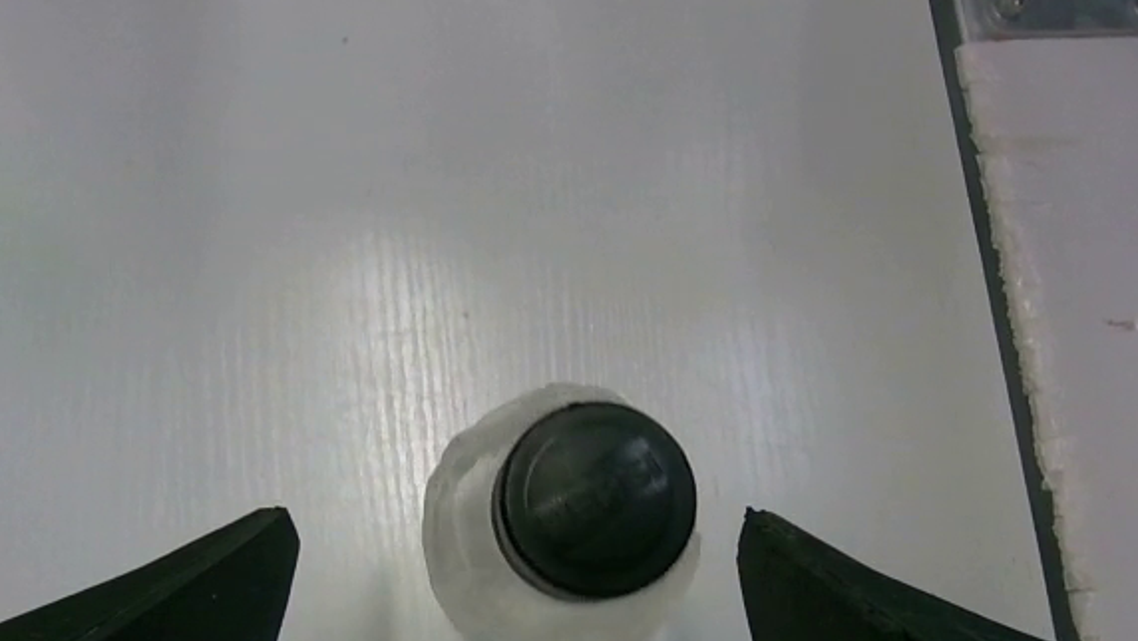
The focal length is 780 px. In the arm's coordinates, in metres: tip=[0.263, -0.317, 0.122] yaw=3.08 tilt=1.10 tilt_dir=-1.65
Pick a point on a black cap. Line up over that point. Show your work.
Black cap: pixel (597, 486)
Where the gripper would land: (509, 533)
Gap right in the image ≈ 0.014 m
Gap up in the image ≈ 0.003 m
Image right, in the arm's axes = (cos(yaw), sin(yaw)) = (cos(3.08), sin(3.08)) = (-0.998, 0.062)
Image up, in the arm's axes = (-sin(yaw), cos(yaw)) = (-0.062, -0.998)
Move = gap right × image right + gap up × image up = 0.014 × (-0.998, 0.062) + 0.003 × (-0.062, -0.998) = (-0.014, -0.002) m
Goal = tip + move = (0.263, -0.317) + (-0.014, -0.002) = (0.249, -0.319) m
Length of the move = √((-0.014)² + (-0.002)²) = 0.014 m
Lined up before the move (within 0.02 m)? 0.014 < 0.02, so yes
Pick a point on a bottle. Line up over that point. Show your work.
Bottle: pixel (562, 544)
Where the gripper would land: (509, 533)
Gap right in the image ≈ 0.008 m
Gap up in the image ≈ -0.005 m
Image right, in the arm's axes = (cos(yaw), sin(yaw)) = (cos(3.08), sin(3.08)) = (-0.998, 0.062)
Image up, in the arm's axes = (-sin(yaw), cos(yaw)) = (-0.062, -0.998)
Move = gap right × image right + gap up × image up = 0.008 × (-0.998, 0.062) + (-0.005) × (-0.062, -0.998) = (-0.008, 0.005) m
Goal = tip + move = (0.263, -0.317) + (-0.008, 0.005) = (0.255, -0.312) m
Length of the move = √((-0.008)² + 0.005²) = 0.009 m
Lined up before the move (within 0.02 m)? 0.009 < 0.02, so yes
